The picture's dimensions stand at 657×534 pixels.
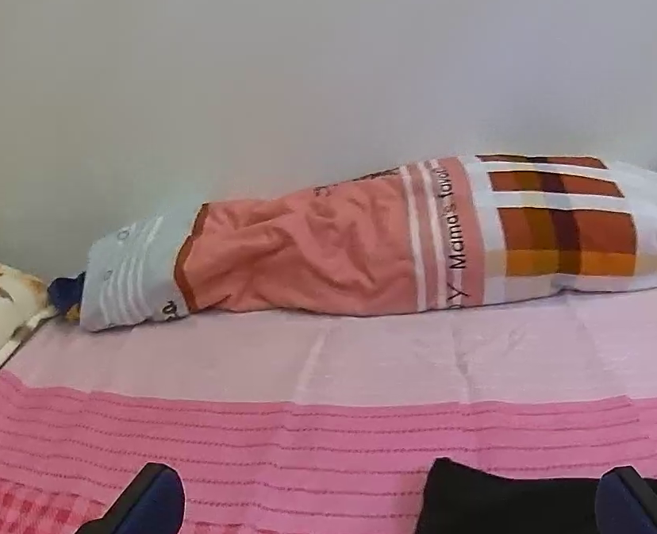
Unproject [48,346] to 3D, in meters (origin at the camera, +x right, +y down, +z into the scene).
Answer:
(-0.372, 0.092, 0.564)

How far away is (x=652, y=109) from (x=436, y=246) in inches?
15.90

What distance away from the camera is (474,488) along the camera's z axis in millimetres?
282

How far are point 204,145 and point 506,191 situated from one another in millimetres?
408

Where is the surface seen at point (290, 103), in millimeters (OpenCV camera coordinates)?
(-54, -218, 629)

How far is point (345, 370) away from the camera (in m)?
0.472

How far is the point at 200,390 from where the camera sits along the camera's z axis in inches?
18.42

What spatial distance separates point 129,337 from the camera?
0.569m

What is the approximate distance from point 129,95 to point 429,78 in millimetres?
417

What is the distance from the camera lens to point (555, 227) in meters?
0.506

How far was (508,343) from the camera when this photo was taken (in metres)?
0.477

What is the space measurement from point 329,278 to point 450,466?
0.957 ft

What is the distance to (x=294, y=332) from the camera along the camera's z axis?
54.0 cm

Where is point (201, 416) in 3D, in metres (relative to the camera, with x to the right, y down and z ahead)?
(-0.122, 0.137, 0.435)

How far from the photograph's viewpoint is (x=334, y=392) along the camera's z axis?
44.4 cm

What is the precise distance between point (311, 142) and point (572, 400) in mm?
456

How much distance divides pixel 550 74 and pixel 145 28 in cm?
55.3

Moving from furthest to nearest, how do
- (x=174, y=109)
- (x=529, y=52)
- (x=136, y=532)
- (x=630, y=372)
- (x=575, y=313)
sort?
(x=174, y=109)
(x=529, y=52)
(x=575, y=313)
(x=630, y=372)
(x=136, y=532)

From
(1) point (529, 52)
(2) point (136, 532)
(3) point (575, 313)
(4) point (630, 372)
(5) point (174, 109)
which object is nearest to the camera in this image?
(2) point (136, 532)

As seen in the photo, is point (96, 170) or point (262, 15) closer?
point (262, 15)

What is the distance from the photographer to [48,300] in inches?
24.10

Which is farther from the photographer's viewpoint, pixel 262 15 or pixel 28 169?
pixel 28 169

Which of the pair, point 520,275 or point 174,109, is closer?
point 520,275
